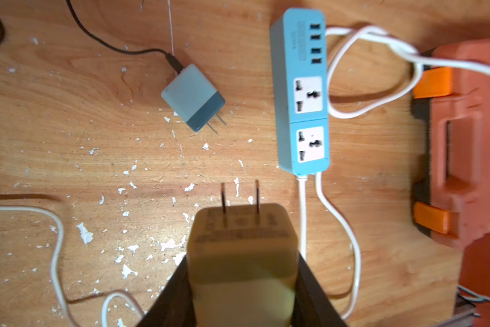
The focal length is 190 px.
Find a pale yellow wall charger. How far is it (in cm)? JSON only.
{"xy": [241, 238], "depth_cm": 6.7}
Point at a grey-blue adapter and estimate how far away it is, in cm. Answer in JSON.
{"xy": [194, 97], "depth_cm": 17.3}
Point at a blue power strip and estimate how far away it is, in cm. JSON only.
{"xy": [300, 91], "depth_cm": 20.0}
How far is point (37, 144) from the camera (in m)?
0.165
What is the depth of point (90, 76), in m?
0.171
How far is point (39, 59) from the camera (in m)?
0.159
